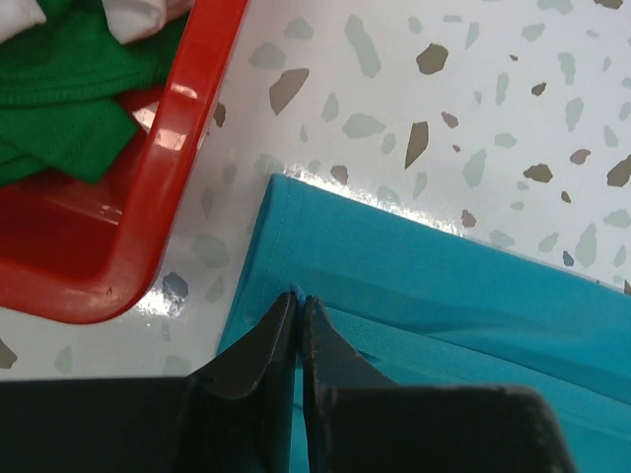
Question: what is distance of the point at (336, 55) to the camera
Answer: 7.6 in.

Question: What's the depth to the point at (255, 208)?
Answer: 7.7 in.

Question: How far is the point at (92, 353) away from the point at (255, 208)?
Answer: 4.2 in.

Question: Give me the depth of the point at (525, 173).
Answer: 8.7 in.

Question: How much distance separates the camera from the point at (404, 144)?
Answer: 8.1 in.

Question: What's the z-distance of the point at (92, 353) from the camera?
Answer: 7.4 in.

